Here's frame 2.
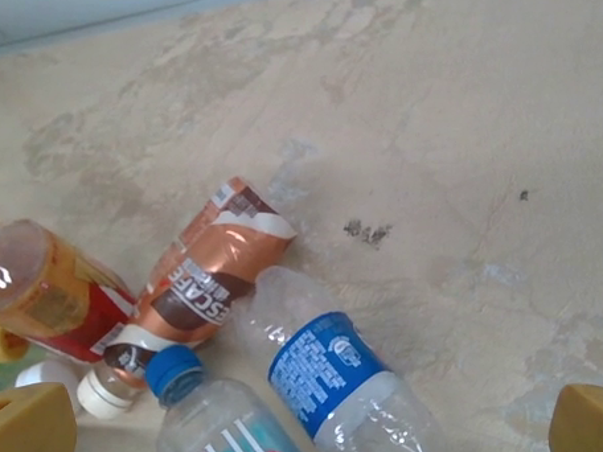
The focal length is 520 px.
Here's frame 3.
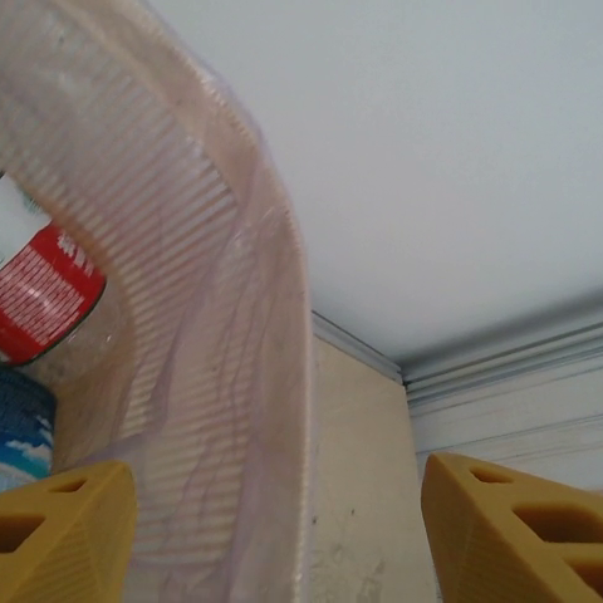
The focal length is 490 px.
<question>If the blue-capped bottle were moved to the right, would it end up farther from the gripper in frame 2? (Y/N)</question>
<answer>Y</answer>
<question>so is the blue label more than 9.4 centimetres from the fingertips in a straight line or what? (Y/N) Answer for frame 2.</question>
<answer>Y</answer>
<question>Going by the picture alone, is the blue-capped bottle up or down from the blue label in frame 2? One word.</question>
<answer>down</answer>
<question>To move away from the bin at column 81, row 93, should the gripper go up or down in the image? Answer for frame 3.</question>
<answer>down</answer>
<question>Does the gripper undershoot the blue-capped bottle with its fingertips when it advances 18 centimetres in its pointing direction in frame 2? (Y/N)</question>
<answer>N</answer>
